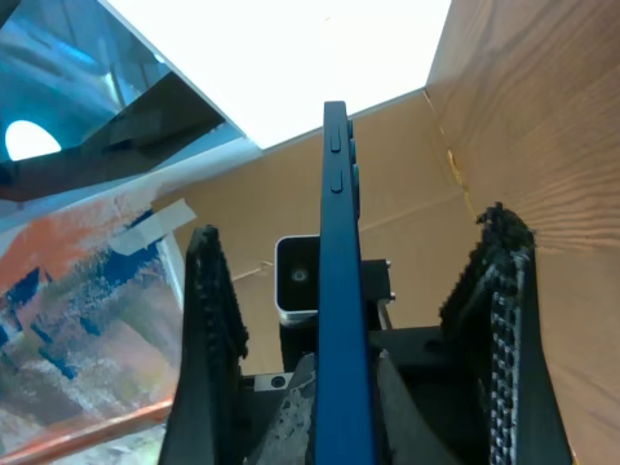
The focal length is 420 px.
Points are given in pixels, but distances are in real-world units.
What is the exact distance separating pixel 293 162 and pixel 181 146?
225 millimetres

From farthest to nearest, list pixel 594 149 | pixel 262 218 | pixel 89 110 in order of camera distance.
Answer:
pixel 262 218
pixel 89 110
pixel 594 149

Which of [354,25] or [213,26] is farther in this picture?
[354,25]

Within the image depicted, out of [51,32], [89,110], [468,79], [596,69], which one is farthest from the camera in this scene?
[89,110]

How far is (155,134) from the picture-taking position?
0.769 meters

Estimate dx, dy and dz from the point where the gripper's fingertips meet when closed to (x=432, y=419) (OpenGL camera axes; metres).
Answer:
(0.041, -0.036, -0.060)

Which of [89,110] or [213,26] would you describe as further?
[89,110]

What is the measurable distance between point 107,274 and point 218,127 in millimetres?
391

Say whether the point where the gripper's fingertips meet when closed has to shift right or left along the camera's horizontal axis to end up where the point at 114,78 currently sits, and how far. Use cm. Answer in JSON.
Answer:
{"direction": "left", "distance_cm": 26.2}

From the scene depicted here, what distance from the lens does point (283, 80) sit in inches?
25.35

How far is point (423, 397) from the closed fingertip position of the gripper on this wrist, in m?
0.081

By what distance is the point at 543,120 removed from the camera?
1.376ft

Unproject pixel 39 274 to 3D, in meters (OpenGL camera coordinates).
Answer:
(-0.579, -0.090, -0.928)

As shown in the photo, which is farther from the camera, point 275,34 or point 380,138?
point 380,138

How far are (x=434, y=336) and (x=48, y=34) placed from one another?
1.649 feet

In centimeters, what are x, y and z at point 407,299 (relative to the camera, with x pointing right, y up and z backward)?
(18.9, -12.8, -79.8)

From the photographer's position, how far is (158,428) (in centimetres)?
86.5

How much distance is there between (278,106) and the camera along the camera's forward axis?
72.6 centimetres

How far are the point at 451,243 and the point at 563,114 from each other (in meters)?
0.435

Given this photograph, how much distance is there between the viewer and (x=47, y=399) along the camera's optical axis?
35.57 inches

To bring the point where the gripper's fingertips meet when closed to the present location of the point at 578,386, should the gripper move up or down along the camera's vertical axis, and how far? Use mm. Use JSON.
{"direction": "down", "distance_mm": 192}

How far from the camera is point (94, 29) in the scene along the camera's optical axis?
0.464 metres

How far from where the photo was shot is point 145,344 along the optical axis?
0.886 metres

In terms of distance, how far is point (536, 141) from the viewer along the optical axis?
1.469 ft

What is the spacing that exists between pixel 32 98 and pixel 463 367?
24.55 inches

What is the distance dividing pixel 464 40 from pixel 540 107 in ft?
0.598

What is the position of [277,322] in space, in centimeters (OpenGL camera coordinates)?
(-6.6, -18.3, -86.4)
